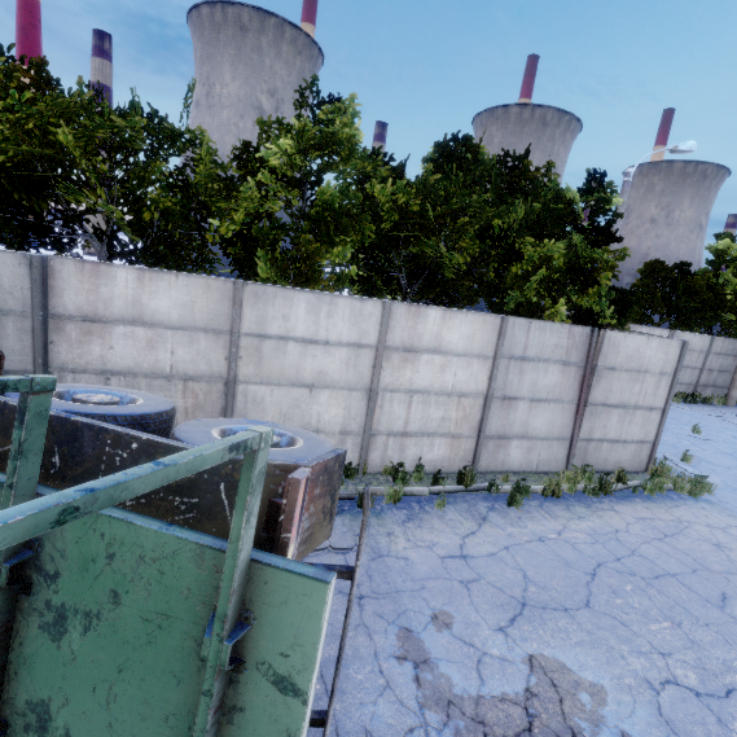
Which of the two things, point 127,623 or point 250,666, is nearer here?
point 250,666

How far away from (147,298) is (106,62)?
94615mm

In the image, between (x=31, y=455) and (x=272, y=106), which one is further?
(x=272, y=106)

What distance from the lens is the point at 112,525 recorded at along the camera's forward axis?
2.43m

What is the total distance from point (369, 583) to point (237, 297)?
5.08 m

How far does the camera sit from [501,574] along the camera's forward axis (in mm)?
6431

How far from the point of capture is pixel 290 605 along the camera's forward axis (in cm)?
220

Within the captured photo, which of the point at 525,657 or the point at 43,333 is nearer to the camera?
the point at 525,657

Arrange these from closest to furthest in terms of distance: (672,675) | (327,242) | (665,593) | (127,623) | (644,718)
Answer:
(127,623)
(644,718)
(672,675)
(665,593)
(327,242)

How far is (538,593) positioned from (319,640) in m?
5.18

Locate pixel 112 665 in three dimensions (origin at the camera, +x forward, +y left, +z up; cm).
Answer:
(244, 146, -168)

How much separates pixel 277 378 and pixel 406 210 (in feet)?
20.8

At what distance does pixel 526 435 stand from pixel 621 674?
18.0 feet

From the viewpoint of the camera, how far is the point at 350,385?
27.4 ft

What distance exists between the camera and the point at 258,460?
2.10m

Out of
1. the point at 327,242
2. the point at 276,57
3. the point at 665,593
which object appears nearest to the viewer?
the point at 665,593

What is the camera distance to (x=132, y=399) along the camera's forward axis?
3995 mm

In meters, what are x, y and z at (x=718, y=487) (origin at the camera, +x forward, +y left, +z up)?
(11.07, -9.46, -3.21)

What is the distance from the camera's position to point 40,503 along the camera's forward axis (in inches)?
40.9

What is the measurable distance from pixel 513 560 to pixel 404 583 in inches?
80.6

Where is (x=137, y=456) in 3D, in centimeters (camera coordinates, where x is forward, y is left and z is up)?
(270, 147, -56)

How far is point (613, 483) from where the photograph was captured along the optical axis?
961cm

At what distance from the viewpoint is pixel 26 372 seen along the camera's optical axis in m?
6.77
